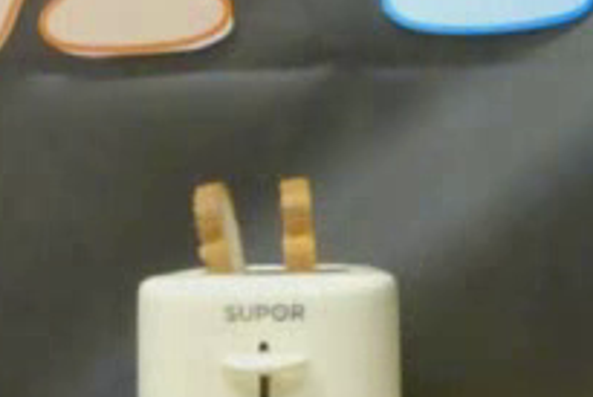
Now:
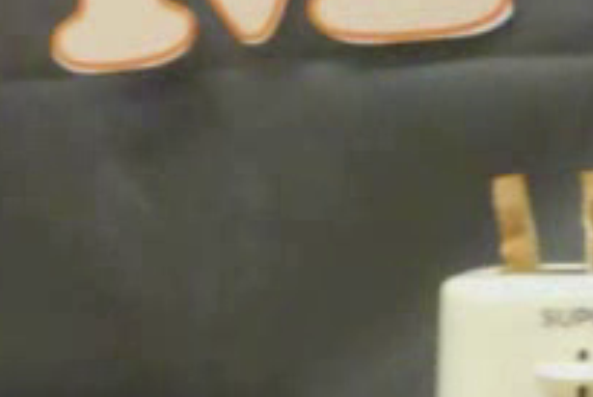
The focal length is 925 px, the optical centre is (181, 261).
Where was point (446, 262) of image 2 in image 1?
[153, 263]
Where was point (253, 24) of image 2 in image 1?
out of view
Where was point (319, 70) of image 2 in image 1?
[46, 81]
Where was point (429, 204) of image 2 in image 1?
[145, 208]
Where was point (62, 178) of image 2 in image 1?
out of view
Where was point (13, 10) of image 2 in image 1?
out of view
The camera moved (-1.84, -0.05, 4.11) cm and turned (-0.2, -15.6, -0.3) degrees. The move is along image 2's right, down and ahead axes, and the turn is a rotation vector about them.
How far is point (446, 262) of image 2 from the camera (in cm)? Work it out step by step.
Match in image 1: (153, 263)
Lens distortion: too large to triangulate
Depth by eye ~ 72.3 cm
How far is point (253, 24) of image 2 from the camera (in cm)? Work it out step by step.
Match in image 1: out of view, so can't triangulate
Depth by eye ~ 75.1 cm
